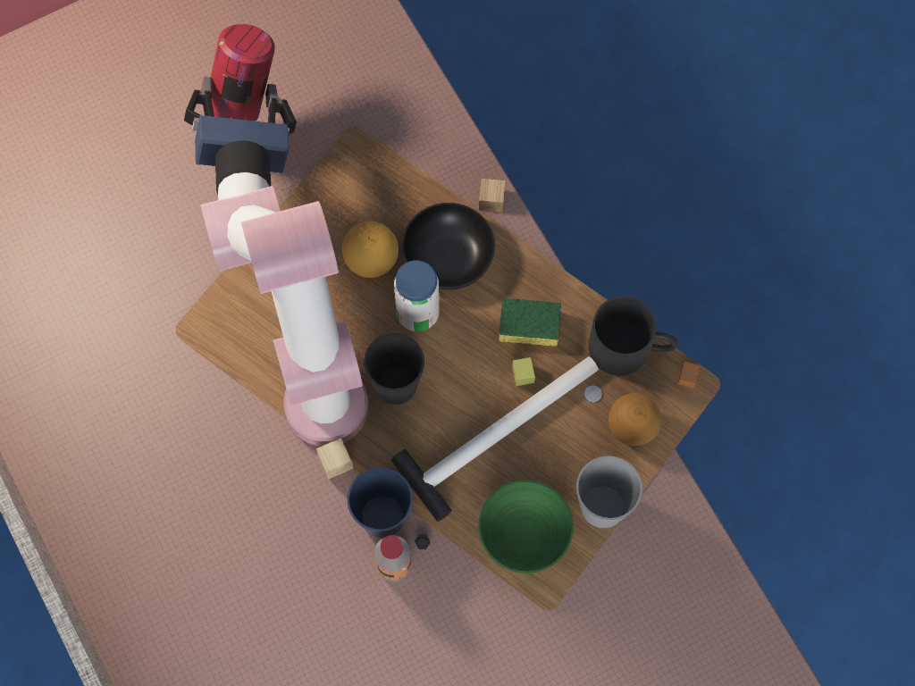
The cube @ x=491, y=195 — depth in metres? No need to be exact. 2.7
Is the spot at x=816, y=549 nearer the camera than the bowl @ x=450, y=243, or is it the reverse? bowl @ x=450, y=243
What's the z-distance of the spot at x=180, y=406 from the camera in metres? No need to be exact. 2.6
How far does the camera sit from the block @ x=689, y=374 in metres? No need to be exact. 2.6
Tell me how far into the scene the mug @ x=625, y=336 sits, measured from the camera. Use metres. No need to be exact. 2.6
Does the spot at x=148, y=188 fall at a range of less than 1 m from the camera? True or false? False.
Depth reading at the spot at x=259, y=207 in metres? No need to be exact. 2.3
